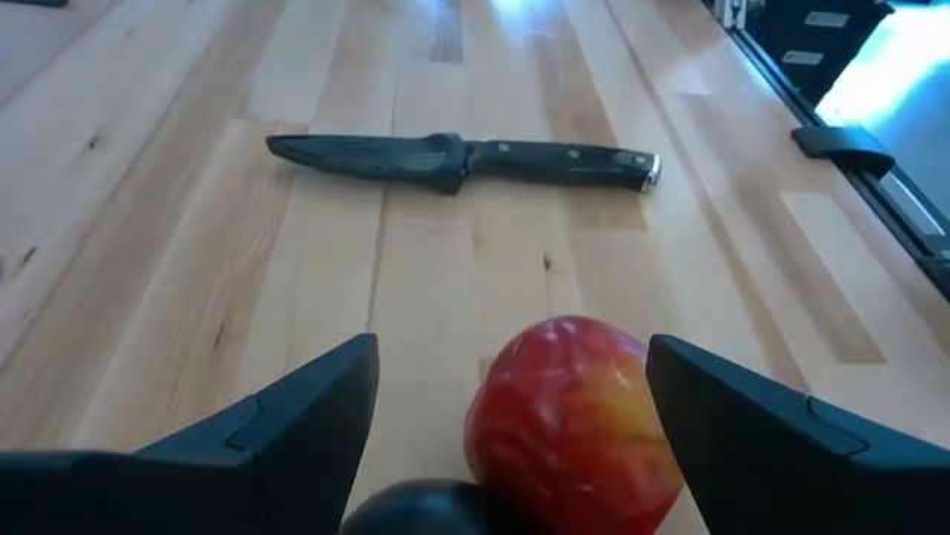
In the gripper's camera frame, the direction toward the red-yellow fruit seen at (572, 428) is down.
Depth aside, aligning with the knife seen at (460, 158) needs a move of 2 cm to the left and 3 cm up.
Projected onto the approach axis, the distance from the fingertips to the knife seen at (460, 158) comes to 14 cm.
